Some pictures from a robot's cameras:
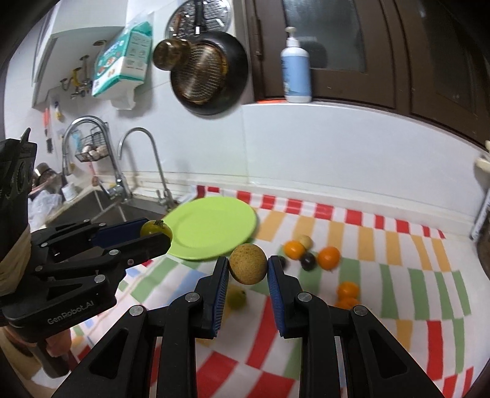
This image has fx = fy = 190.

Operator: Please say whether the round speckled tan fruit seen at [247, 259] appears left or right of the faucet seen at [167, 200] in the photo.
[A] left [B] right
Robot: [B]
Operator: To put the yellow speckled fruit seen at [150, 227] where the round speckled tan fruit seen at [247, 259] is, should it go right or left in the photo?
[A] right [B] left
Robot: [A]
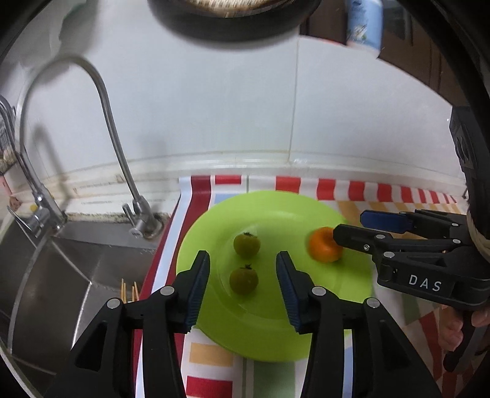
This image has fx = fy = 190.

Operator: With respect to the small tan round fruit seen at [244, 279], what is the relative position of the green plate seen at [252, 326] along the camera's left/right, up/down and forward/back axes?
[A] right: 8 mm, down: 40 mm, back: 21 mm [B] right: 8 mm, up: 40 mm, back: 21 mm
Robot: [A]
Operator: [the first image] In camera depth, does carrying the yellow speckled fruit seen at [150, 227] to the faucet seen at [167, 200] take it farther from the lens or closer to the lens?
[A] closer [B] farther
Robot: [B]
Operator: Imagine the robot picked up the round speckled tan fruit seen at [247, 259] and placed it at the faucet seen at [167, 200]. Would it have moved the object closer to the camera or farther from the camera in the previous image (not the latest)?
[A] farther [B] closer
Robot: [A]
